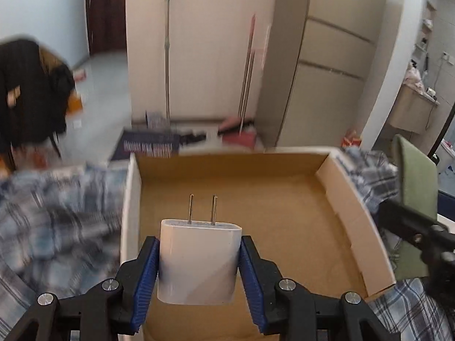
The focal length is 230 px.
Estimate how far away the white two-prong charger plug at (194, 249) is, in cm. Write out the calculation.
Real span ≈ 3.8 cm
Opposite edges: (159, 248), (239, 252)
Apparent span = √((239 − 159)² + (252 − 248)²) = 80 px
Distance = focal length × real span ÷ apparent span = 230 × 3.8 ÷ 80 = 10.9 cm
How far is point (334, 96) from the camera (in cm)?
108.1
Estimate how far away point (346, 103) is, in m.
1.111
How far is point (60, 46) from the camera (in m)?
2.235
